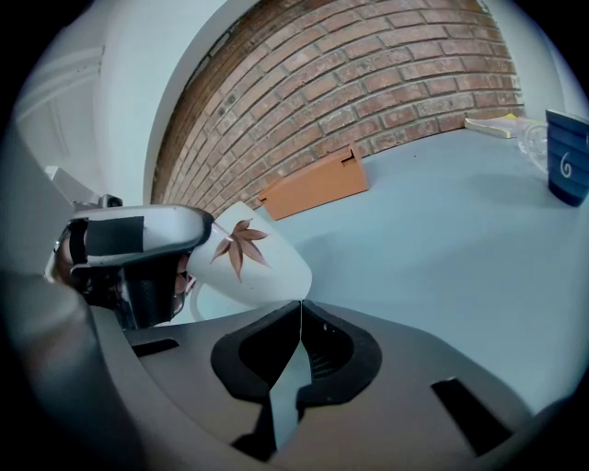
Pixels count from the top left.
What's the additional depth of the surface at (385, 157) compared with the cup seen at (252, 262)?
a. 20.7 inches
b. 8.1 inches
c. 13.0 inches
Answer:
b
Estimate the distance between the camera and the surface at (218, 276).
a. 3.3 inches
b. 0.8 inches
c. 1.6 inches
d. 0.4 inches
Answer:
a
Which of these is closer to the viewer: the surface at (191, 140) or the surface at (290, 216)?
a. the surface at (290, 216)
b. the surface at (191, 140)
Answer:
a
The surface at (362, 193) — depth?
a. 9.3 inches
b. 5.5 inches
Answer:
a
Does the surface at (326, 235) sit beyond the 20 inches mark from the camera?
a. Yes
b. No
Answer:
b
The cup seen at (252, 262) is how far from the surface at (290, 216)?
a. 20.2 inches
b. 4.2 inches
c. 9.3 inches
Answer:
c
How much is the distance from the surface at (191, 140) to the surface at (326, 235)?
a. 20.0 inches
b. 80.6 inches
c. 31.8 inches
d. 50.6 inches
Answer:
c
